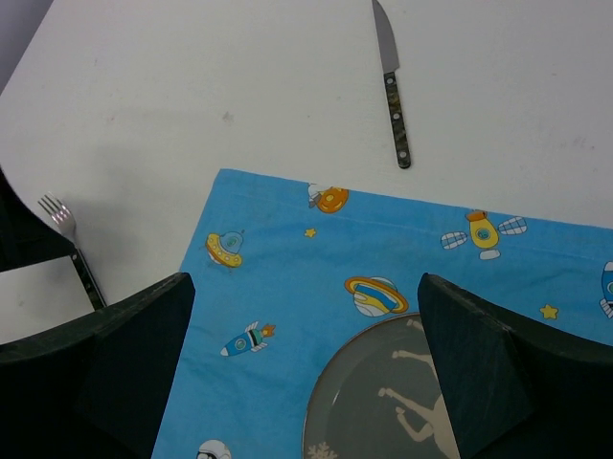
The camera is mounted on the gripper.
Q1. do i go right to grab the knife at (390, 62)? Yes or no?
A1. Yes

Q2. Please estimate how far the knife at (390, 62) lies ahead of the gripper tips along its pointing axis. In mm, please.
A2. Close to 329 millimeters.

